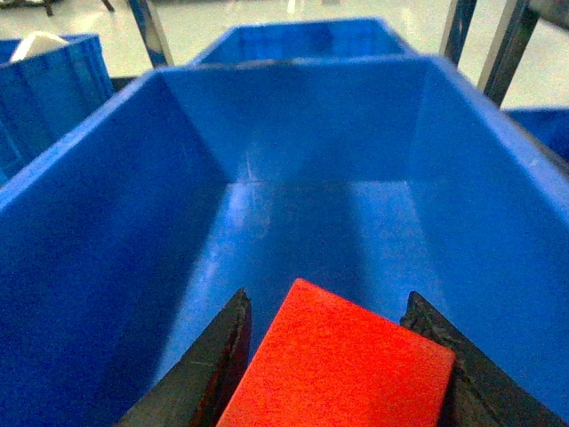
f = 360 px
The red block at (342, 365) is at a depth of 6.7 cm.
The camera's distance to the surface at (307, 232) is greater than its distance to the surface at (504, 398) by 37.6 cm.
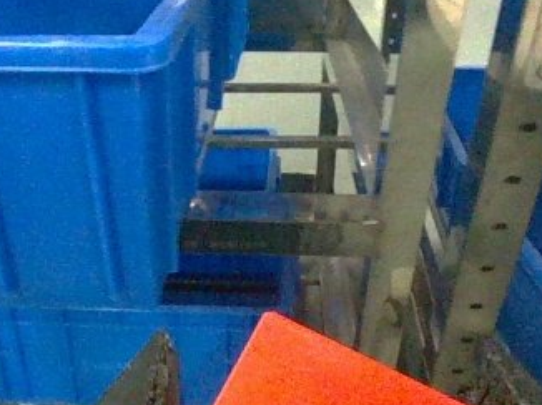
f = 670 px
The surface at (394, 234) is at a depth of 54.9 cm.
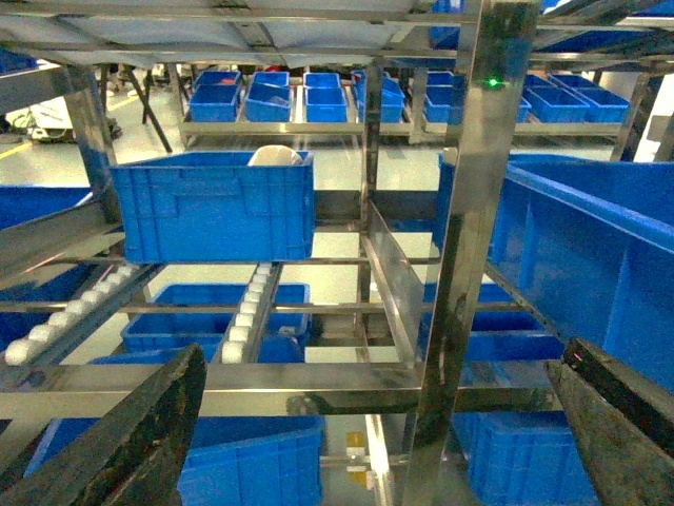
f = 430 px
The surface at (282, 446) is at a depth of 65.3 cm.
